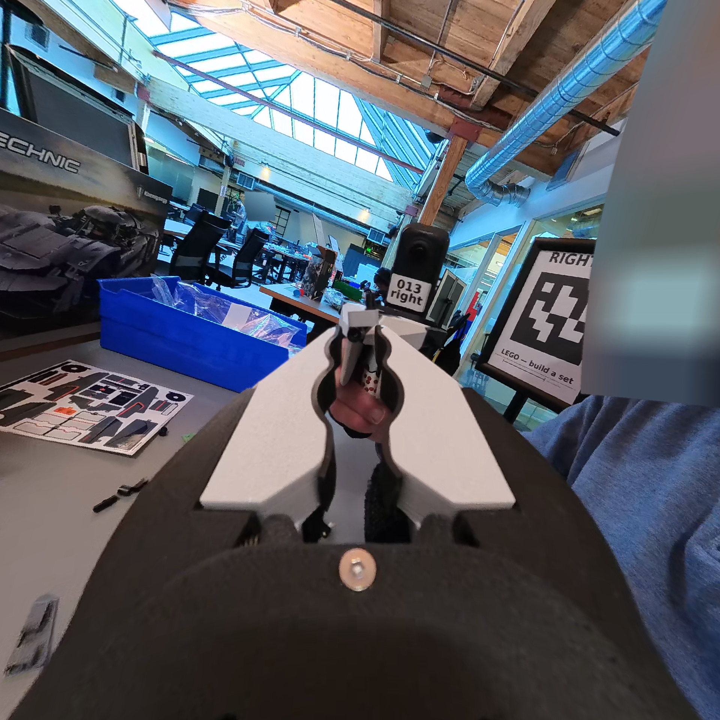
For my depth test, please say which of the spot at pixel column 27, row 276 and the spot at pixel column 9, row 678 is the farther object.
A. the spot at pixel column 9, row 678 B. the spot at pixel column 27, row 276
B.
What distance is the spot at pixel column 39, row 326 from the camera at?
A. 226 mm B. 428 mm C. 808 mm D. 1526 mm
B.
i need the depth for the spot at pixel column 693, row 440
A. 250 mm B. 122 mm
A.
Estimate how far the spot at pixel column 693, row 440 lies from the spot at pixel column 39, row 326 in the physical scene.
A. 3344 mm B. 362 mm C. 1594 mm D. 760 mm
D.
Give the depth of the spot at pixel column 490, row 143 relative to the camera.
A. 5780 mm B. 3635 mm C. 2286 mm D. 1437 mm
B.
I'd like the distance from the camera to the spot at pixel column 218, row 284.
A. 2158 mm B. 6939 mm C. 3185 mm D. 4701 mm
C.
